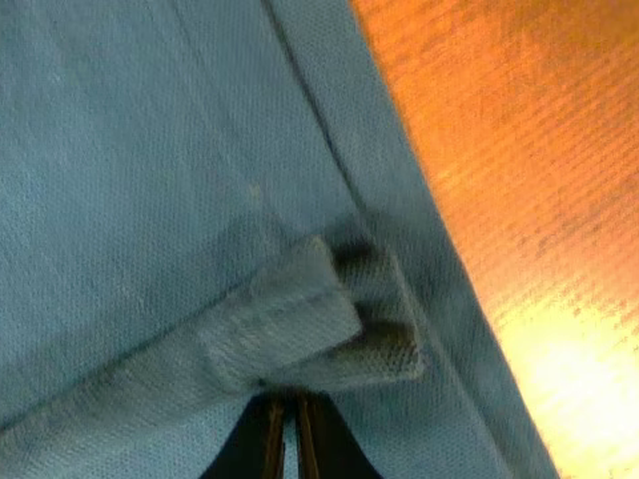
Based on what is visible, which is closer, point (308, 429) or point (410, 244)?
point (308, 429)

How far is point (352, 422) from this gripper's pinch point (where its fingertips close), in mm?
16

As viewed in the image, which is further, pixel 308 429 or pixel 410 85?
pixel 410 85

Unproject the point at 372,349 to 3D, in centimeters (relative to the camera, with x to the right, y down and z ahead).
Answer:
(1.2, 2.5, 9.8)

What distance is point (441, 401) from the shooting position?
0.102 meters

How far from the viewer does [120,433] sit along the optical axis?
3.77 inches

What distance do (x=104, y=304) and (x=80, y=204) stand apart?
0.077 feet

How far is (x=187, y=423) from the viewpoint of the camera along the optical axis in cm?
9.8

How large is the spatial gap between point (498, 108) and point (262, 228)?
0.205 feet

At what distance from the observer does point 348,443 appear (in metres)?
0.064

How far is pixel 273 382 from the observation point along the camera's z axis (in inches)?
3.81

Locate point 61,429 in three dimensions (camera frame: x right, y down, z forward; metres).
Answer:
(-0.059, 0.043, 0.095)

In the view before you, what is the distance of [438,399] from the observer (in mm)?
102

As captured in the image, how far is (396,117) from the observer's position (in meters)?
0.101

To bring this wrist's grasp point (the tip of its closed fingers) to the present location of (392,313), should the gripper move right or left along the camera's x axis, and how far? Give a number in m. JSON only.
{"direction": "right", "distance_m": 0.021}

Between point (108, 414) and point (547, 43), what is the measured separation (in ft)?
0.439

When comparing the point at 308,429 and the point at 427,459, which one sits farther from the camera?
the point at 427,459

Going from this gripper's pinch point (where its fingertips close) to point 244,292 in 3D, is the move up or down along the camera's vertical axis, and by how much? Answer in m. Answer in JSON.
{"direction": "up", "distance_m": 0.023}

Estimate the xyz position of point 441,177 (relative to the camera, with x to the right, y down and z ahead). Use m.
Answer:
(0.029, -0.015, 0.103)

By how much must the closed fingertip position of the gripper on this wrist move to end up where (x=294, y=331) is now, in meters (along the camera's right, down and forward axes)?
(-0.001, -0.014, 0.002)

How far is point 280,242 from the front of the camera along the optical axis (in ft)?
0.323

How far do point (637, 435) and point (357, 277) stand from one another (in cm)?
8.1

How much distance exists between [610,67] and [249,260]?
0.320ft

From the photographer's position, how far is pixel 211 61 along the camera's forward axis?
0.314 feet

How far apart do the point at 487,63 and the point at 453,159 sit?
0.024 metres
